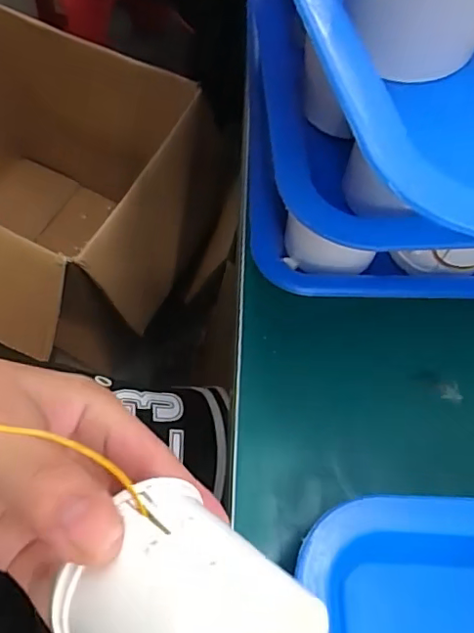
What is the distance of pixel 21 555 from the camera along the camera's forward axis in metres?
0.193

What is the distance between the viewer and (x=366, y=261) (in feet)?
0.983

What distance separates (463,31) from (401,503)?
0.176 m

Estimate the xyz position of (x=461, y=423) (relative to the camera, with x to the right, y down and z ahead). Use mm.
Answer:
(108, 52, 287)

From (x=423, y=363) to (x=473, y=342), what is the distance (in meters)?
0.026

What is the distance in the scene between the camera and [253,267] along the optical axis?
0.946 feet

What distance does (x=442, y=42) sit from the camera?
0.198 meters

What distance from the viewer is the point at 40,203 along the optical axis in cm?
118.2

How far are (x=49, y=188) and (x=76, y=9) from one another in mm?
371

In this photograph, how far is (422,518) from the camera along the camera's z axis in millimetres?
232

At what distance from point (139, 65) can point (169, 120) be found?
103 millimetres

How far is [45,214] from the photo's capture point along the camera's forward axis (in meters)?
1.179

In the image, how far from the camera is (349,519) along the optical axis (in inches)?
9.00

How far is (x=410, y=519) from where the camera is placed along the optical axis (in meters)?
0.231

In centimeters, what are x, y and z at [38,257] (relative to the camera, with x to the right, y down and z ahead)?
(-25.4, -7.4, 66.4)

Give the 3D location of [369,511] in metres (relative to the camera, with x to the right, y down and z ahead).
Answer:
(0.052, 0.078, 0.230)

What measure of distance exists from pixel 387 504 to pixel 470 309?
0.111 meters
